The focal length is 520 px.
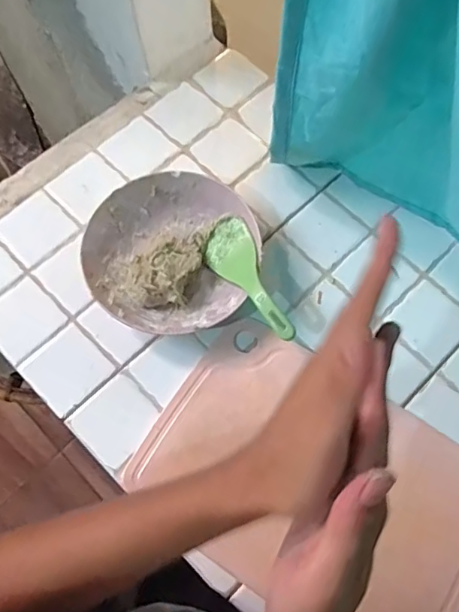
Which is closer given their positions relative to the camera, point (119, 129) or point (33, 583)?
point (33, 583)

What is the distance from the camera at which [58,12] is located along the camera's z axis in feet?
2.708

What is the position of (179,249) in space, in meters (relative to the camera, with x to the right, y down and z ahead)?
(-0.057, -0.064, 0.600)

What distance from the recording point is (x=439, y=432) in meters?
0.538

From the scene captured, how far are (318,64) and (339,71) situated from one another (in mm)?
25

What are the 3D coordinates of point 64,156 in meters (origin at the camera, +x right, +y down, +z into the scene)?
(-0.216, -0.195, 0.699)

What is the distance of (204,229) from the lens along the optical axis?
2.029 ft

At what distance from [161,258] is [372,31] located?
0.317m

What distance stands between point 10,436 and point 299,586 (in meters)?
1.388

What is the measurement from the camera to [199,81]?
72.3 centimetres

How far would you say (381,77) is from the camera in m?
0.410

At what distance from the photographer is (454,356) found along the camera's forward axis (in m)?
0.578

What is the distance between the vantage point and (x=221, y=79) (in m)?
0.713

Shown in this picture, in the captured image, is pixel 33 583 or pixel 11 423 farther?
pixel 11 423

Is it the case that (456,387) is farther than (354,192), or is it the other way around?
(354,192)

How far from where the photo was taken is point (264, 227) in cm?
64.2

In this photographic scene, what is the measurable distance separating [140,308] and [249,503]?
1.174 ft

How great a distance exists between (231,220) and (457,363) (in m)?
0.306

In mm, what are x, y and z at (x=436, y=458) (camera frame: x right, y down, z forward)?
(221, 163, 534)

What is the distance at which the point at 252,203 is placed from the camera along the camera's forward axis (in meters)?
0.658

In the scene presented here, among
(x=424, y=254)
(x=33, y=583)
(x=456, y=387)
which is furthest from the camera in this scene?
(x=424, y=254)

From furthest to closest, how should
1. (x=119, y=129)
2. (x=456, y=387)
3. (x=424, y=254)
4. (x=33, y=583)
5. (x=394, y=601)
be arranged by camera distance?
(x=119, y=129) > (x=424, y=254) > (x=456, y=387) > (x=394, y=601) > (x=33, y=583)

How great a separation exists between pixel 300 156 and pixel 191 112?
0.596 ft
